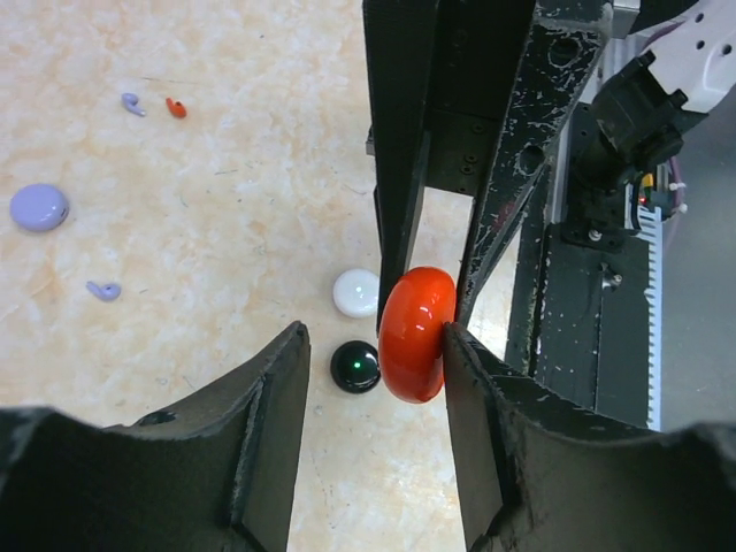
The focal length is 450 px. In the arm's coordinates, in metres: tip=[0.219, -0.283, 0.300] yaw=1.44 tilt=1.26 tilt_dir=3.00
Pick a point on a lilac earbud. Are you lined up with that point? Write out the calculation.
Lilac earbud: at (108, 292)
Spot straight below the gripper: (370, 416)
Error right in the image ~ -0.249 m
Error up in the image ~ 0.107 m
Image right, in the arm's axes = (cos(yaw), sin(yaw)) = (cos(1.44), sin(1.44)) = (0.130, 0.991)
Image up, in the arm's axes = (-sin(yaw), cos(yaw)) = (-0.991, 0.130)
Move = error right * image right + error up * image up = -0.249 * (0.130, 0.991) + 0.107 * (-0.991, 0.130) = (-0.138, -0.233) m
New position = tip + move = (0.219, -0.283) + (-0.138, -0.233) = (0.081, -0.516) m
Length of the move = sqrt((-0.138)**2 + (-0.233)**2) = 0.271 m
Lined up (within 0.02 m)? 0.271 >= 0.02, so no
